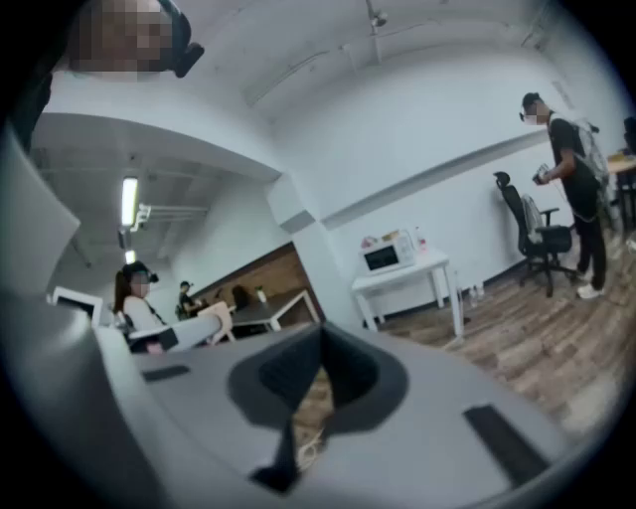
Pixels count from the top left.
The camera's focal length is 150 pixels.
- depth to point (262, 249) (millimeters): 2156
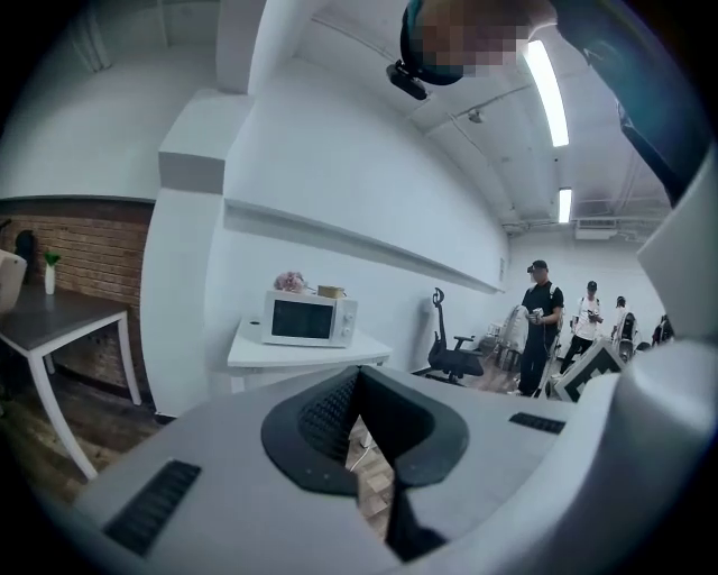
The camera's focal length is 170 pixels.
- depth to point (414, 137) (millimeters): 1546
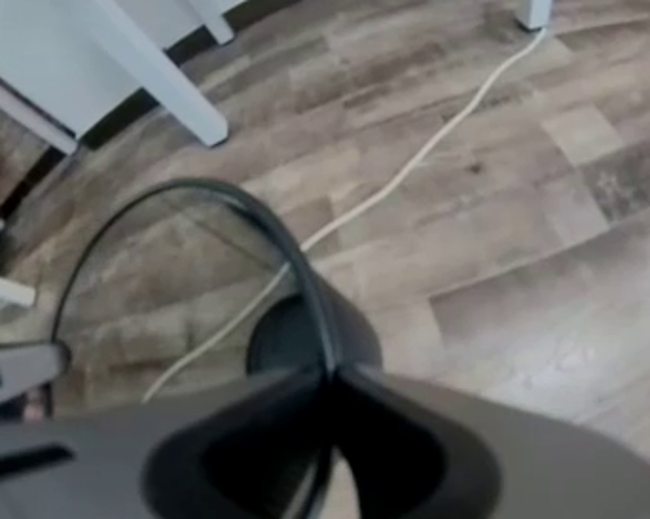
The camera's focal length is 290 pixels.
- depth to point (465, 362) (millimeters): 310
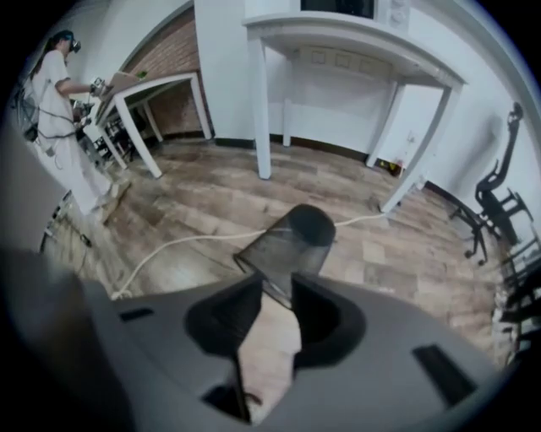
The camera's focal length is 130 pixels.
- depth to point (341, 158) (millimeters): 945
